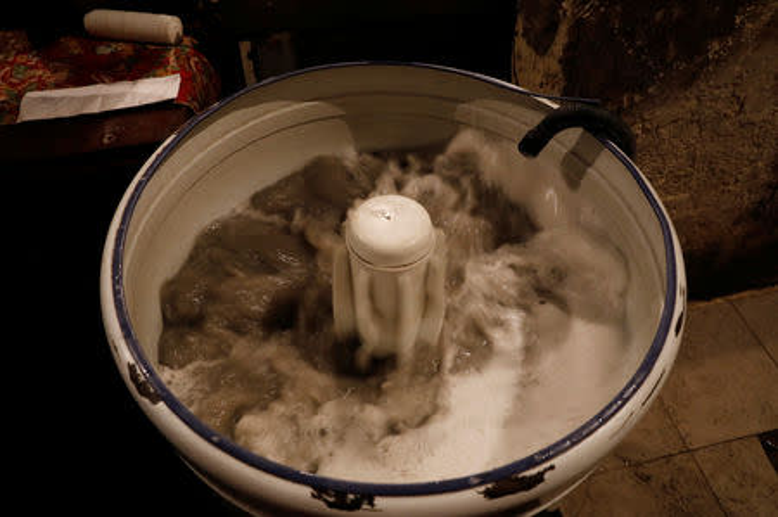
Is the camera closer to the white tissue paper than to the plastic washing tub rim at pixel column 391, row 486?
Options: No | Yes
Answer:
No
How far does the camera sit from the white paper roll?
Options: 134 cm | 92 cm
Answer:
134 cm
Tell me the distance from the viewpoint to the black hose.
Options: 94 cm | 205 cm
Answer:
94 cm
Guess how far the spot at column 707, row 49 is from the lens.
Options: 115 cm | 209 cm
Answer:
115 cm
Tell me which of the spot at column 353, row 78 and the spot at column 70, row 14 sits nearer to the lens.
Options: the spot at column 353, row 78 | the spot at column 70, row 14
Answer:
the spot at column 353, row 78
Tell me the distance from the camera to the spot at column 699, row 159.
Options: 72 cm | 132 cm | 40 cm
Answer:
132 cm
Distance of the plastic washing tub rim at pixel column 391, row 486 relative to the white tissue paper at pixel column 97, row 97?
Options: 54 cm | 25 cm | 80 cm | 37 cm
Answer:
80 cm
